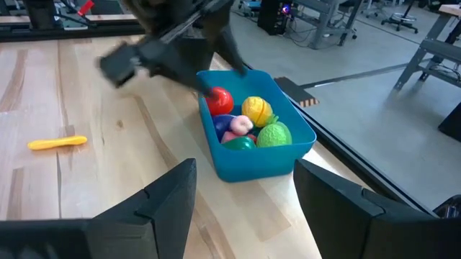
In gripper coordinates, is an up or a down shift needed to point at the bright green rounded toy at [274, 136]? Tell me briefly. Shift down.
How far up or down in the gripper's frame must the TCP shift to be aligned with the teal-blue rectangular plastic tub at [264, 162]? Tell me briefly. Shift 8.2 centimetres down.
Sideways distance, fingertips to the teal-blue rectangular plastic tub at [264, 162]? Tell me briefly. I'd say 3.2 centimetres right.
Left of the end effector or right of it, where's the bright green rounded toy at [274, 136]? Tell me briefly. Looks like right.
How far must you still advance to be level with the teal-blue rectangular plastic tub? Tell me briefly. Estimated 15.5 centimetres.
